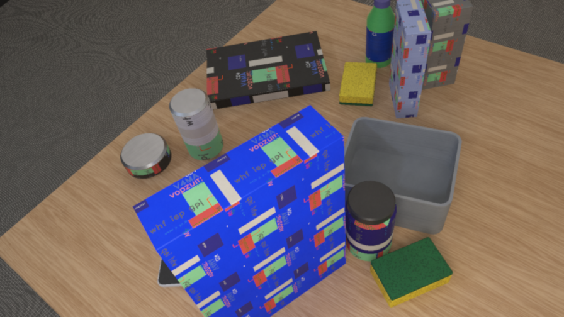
Depth estimate for the box located at (445,39), please. [mm] Tell me briefly. Estimated at 773 millimeters.
What distance separates the bin located at (405,168) from the camera? [mm] Answer in a sentence. I'd estimate 749 millimeters.
Distance of the box located at (445,39) relative to the sponge located at (358,83)? [mm] Tell me briefly. approx 169 millimeters
Tell me: the sponge located at (358,83) or pixel (293,246), which is nearer the camera? Answer in a sentence. The closer one is pixel (293,246).
